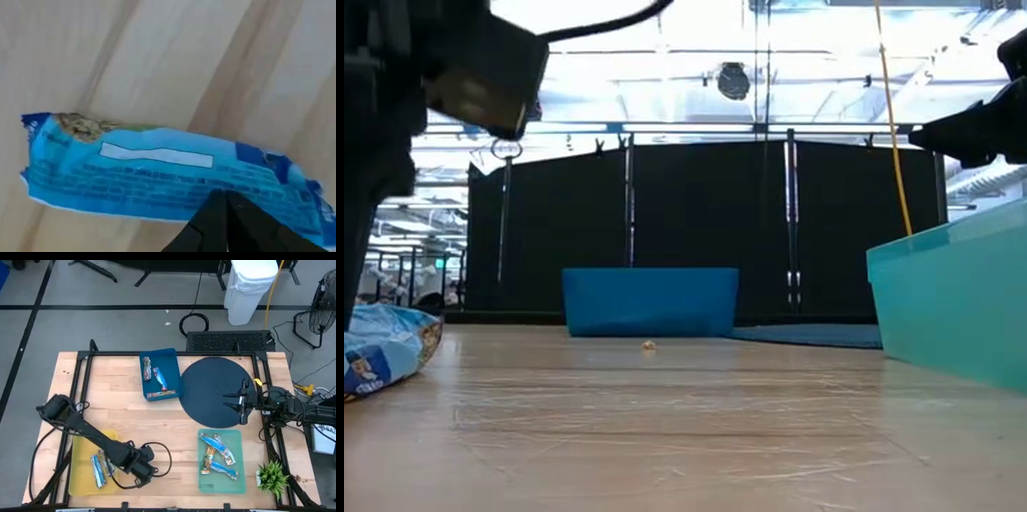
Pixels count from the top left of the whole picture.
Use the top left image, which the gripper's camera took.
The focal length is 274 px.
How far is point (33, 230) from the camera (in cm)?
14.2
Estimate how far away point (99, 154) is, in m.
0.110
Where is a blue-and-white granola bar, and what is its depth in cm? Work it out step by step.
Pixel: (152, 172)
Edge pixels: (180, 221), (193, 133)
Size in the image = √((193 − 180)² + (221 − 133)²) = 89 px
Physical size ≈ 3.9 cm
Distance = focal length × physical size ÷ size in the image = 274 × 3.9 ÷ 89 = 12.0 cm
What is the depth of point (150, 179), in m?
0.112
